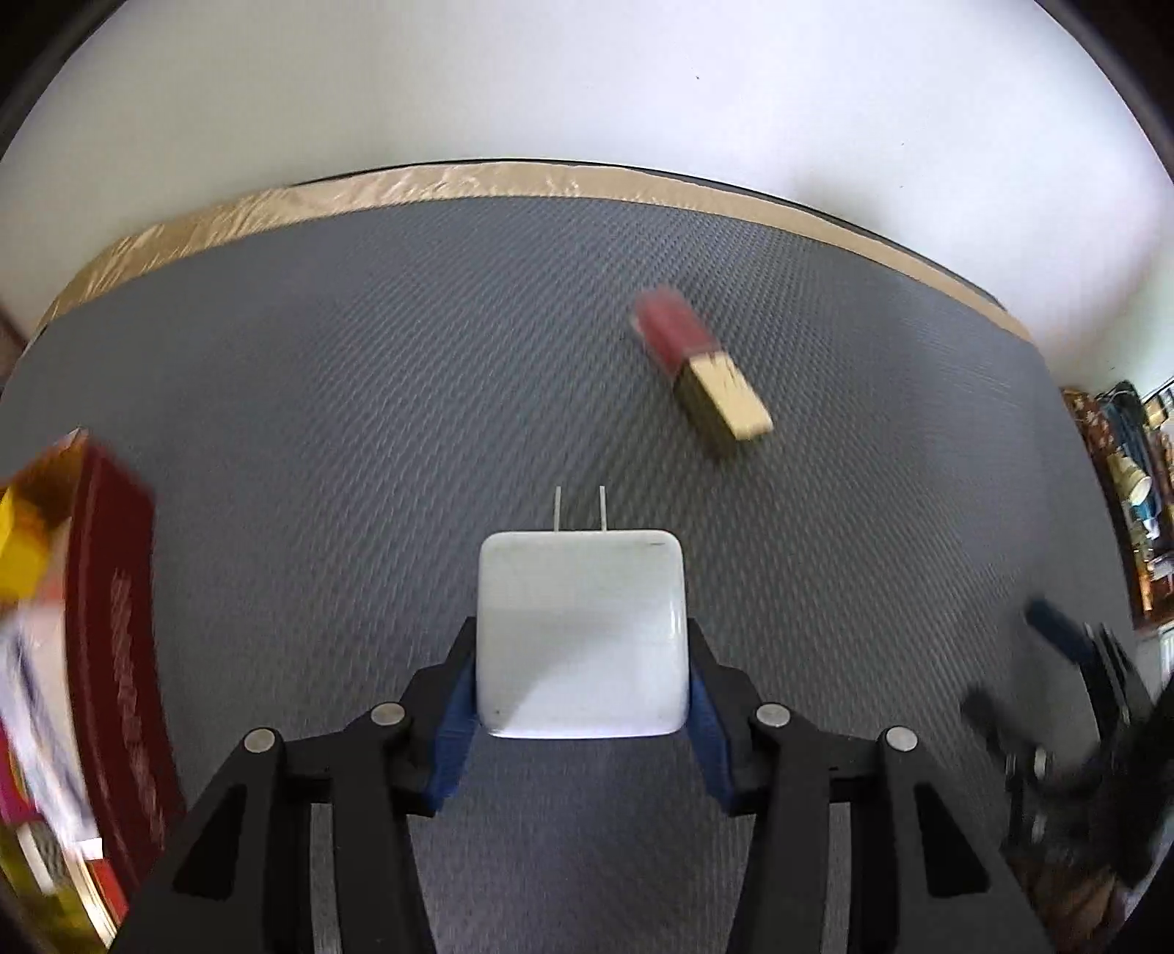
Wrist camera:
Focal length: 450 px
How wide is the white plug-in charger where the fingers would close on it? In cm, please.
The white plug-in charger: about 4.6 cm.
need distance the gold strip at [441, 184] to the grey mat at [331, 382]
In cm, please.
Around 17.6 cm, point to point.
